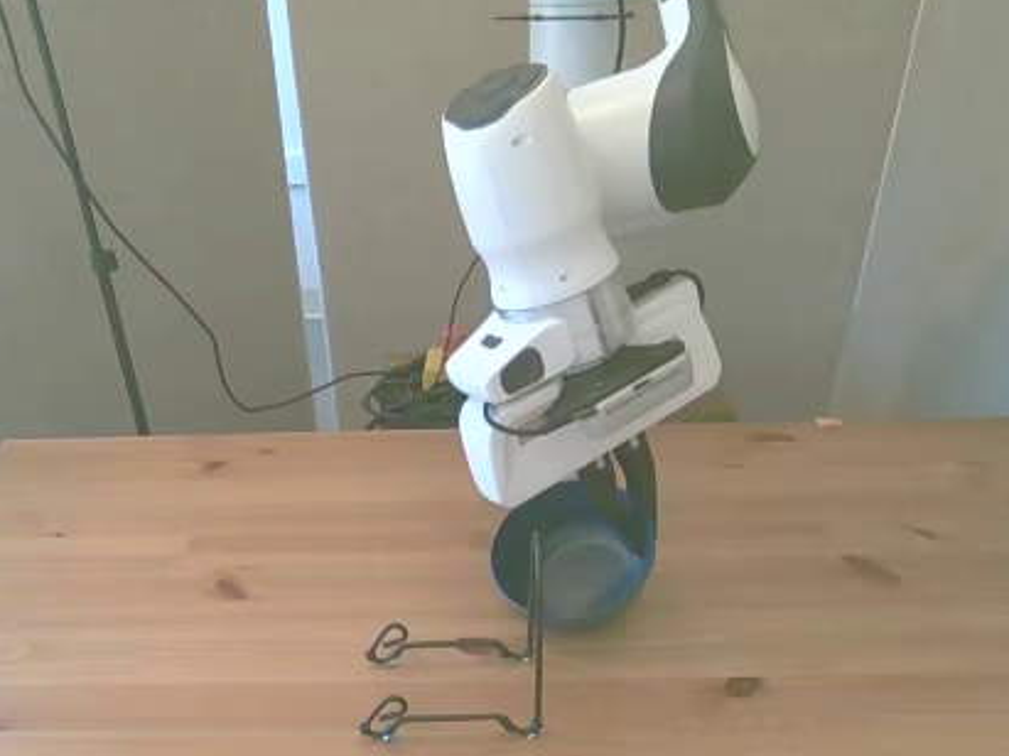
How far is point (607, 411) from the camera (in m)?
0.668
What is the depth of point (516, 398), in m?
0.626
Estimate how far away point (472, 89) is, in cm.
59.4
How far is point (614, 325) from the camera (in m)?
0.621
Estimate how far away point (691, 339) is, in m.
0.678
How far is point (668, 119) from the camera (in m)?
0.595
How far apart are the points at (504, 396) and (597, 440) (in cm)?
9.2
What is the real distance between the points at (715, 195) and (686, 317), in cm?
8.6
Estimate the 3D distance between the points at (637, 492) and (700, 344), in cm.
11.4
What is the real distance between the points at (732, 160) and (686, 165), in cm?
3.0
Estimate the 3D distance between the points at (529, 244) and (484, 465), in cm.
14.5
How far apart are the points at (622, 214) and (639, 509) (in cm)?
21.1
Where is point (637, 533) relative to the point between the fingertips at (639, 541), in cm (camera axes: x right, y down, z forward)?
-0.6, -0.6, -1.7
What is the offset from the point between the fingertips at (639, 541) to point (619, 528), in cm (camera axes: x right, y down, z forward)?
-1.8, -1.0, -1.5
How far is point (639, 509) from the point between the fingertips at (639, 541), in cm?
3.4
